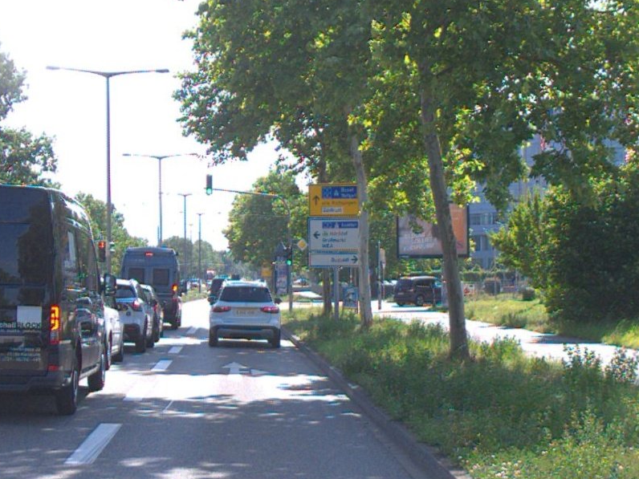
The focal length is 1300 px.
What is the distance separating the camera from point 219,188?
5632 centimetres

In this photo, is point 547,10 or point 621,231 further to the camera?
point 621,231

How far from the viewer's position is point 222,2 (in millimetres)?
22174

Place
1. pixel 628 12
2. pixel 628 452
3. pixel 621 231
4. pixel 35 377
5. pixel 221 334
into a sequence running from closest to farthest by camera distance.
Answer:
pixel 628 452 < pixel 35 377 < pixel 628 12 < pixel 221 334 < pixel 621 231

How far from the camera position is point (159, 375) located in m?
21.2

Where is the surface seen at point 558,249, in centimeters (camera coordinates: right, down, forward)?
(706, 30, 3876)

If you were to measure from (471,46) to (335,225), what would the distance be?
1142 inches

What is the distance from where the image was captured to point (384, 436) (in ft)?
44.6

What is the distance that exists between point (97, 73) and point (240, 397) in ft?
130

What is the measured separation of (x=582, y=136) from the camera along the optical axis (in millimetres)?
19595

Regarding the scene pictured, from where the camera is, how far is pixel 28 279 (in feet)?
46.2

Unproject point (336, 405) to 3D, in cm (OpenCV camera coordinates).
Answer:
(23, 208, 1699)

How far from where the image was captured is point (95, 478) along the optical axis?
1014cm

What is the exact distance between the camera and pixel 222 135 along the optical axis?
48289mm

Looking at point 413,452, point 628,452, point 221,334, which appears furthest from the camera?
point 221,334

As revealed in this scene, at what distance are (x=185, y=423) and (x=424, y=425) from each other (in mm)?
3203

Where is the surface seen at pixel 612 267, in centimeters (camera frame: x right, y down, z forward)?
(859, 79, 3855)

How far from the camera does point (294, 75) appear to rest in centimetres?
3511

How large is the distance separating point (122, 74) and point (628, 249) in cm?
2519

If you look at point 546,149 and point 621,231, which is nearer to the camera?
point 546,149

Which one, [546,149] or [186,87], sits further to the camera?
[186,87]

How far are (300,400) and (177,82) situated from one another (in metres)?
33.2

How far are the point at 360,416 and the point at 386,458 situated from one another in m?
3.72
